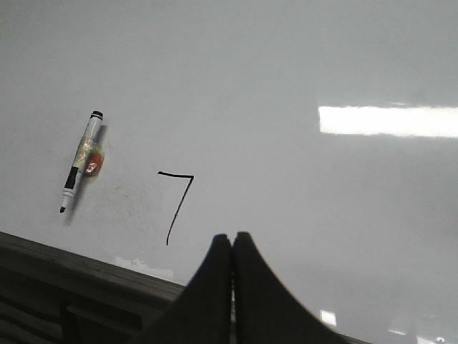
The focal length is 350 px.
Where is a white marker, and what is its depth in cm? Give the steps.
Location: (86, 145)
Opposite edges: (61, 212), (99, 112)
Span in the image = √((99 - 61)² + (212 - 112)²) = 107 px
Actual span ≈ 13.7 cm
Distance from the camera = focal length · actual span / span in the image = 350 · 13.7 / 107 = 44.8 cm
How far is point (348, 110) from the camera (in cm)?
36.9
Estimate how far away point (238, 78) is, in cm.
43.4
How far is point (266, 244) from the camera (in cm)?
35.0
